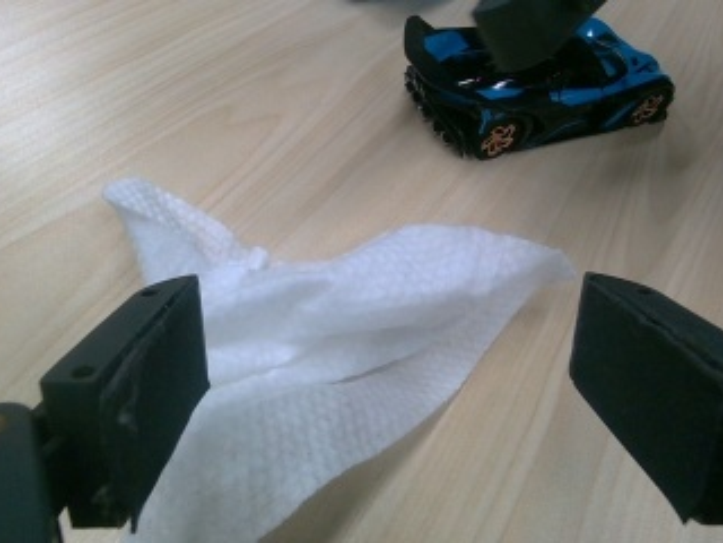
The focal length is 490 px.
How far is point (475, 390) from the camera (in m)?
0.159
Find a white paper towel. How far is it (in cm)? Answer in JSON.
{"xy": [349, 338], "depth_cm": 15.2}
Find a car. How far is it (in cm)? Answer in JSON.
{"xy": [599, 89], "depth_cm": 22.6}
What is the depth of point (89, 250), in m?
0.174
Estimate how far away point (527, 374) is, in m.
0.164
